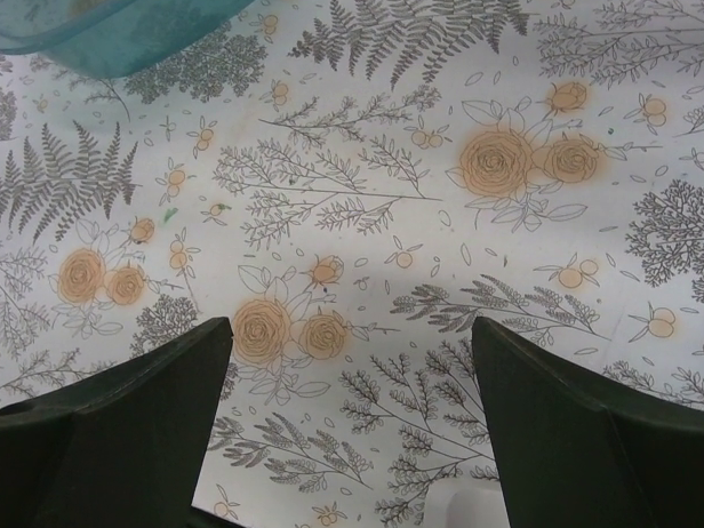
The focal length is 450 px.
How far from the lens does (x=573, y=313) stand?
232mm

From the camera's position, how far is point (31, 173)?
0.354m

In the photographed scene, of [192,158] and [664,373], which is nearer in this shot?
[664,373]

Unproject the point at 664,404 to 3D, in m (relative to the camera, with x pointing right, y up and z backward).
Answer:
(0.057, -0.025, -0.080)

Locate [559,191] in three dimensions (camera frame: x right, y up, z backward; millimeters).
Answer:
(115, 40, -248)

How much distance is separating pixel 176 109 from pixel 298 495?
0.903 ft

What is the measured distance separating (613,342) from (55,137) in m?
0.415

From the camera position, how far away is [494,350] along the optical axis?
12.6cm

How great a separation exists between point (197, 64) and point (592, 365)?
1.082 feet

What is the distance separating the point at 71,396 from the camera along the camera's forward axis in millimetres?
82

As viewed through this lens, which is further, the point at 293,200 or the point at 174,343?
the point at 293,200

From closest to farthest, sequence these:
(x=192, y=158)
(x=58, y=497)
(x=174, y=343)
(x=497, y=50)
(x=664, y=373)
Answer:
(x=58, y=497) < (x=174, y=343) < (x=664, y=373) < (x=497, y=50) < (x=192, y=158)

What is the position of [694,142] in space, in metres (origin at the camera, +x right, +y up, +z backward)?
(0.182, 0.065, -0.236)

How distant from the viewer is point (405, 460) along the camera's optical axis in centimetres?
23.6

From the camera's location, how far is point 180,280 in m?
0.296

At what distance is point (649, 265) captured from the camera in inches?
8.97

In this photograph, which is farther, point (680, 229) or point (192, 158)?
point (192, 158)

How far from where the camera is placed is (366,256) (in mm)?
268

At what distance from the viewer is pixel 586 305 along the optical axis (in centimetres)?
23.1

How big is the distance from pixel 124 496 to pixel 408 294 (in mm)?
191

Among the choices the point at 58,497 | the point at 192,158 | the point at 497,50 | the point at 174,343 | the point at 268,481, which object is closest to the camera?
the point at 58,497

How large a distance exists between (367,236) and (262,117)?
0.117m

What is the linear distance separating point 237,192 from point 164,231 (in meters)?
0.059
